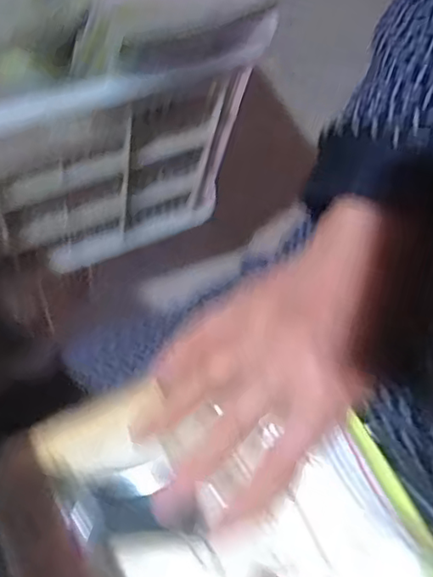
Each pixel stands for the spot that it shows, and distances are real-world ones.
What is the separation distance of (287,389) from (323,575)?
3.62 inches

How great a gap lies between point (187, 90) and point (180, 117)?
0.043 m

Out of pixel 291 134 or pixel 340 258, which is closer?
pixel 340 258

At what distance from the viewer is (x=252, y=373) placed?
0.985ft

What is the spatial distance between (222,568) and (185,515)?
1.11 inches

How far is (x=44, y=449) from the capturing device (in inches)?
13.60

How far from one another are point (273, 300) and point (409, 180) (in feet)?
0.299

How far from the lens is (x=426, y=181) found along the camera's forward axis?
309 mm

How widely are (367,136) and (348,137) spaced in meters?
0.012

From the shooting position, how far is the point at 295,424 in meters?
0.291

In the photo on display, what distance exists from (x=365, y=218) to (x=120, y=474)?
18.4cm

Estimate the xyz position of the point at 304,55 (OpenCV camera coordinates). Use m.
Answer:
(0.216, -0.566, 1.408)

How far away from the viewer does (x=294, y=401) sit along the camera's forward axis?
293 millimetres

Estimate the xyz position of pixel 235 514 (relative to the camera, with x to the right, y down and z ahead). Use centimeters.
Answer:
(0.7, 10.9, 32.5)

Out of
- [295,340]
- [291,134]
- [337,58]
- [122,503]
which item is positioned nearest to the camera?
[295,340]

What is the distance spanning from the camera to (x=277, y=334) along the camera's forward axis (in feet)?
0.989

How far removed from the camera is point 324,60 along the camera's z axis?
4.724 ft

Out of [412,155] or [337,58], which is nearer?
[412,155]

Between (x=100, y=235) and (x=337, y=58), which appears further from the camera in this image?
(x=337, y=58)

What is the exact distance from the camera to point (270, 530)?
1.063 feet

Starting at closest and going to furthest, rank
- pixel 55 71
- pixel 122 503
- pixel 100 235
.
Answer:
pixel 122 503 < pixel 55 71 < pixel 100 235

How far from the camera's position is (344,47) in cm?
141.8

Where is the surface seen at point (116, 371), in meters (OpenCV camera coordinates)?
(-0.077, 0.061, 0.467)
